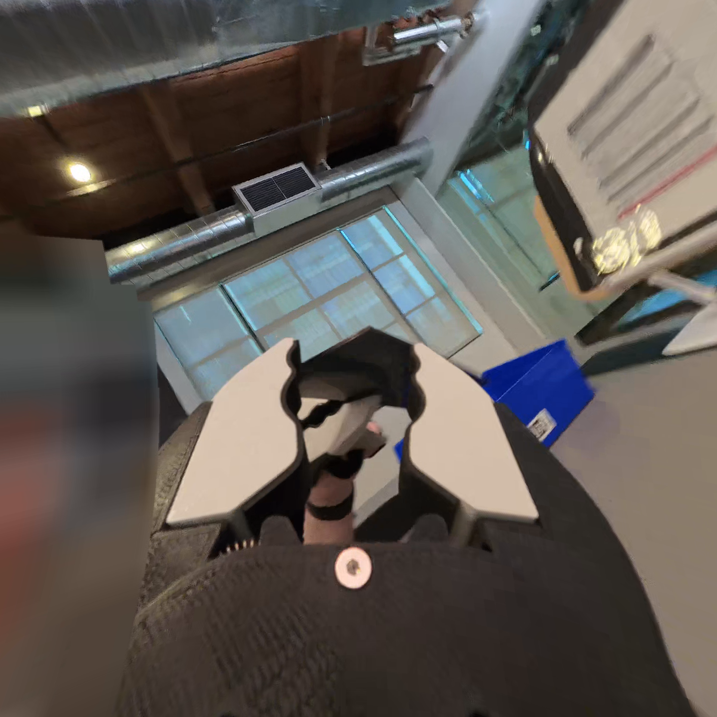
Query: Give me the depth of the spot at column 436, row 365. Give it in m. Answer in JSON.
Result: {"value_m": 0.108}
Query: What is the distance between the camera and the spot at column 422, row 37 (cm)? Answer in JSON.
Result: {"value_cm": 209.3}
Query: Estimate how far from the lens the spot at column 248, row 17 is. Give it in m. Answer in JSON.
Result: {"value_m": 1.434}
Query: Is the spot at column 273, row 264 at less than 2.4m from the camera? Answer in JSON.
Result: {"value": false}
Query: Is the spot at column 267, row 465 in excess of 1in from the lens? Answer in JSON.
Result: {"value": true}
